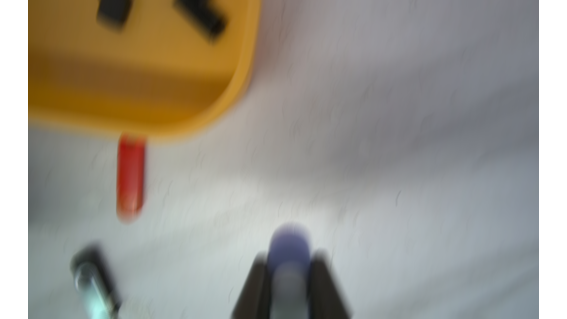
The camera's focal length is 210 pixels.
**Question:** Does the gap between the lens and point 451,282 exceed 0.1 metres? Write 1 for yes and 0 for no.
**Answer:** 1

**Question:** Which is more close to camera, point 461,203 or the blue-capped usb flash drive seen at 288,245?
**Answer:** The blue-capped usb flash drive seen at 288,245

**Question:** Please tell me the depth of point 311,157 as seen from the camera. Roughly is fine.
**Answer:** 0.18 metres

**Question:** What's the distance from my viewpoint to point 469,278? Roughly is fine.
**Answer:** 0.19 metres

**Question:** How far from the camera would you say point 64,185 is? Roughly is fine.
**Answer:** 0.18 metres

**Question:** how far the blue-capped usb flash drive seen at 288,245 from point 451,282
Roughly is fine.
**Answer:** 0.19 metres

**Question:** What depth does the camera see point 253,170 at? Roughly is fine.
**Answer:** 0.18 metres

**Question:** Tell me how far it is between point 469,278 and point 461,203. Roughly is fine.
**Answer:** 0.07 metres

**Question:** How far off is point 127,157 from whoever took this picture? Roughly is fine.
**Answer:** 0.17 metres

